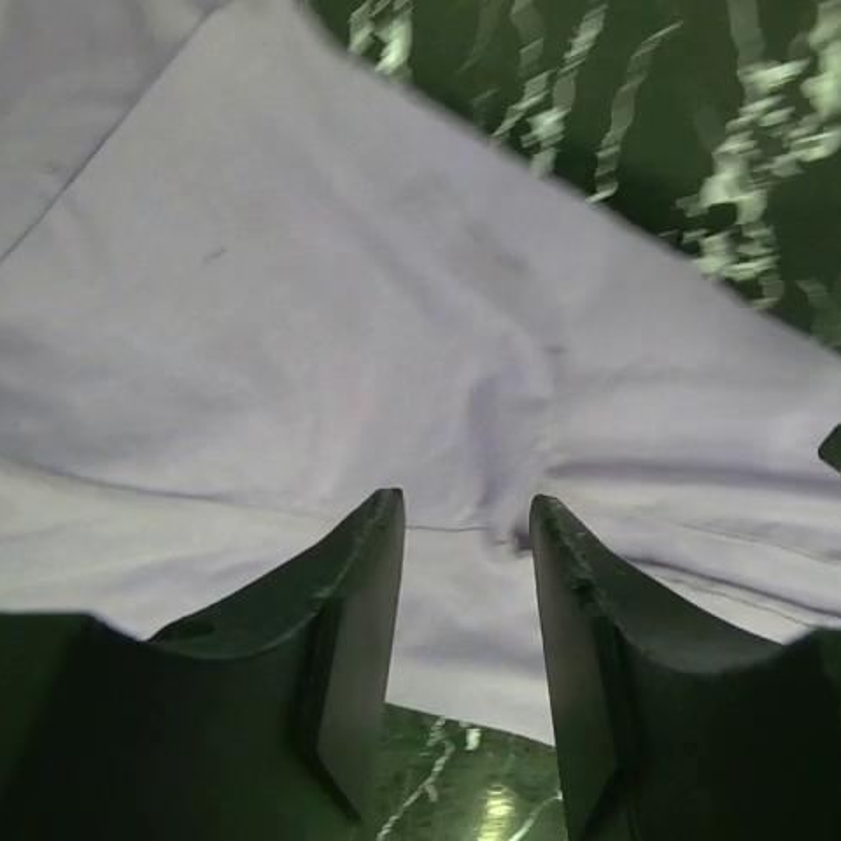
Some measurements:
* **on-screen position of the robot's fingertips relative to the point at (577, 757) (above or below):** Above
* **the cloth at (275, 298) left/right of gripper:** Left
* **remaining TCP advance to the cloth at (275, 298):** 11.9 centimetres
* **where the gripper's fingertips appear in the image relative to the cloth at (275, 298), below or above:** Below
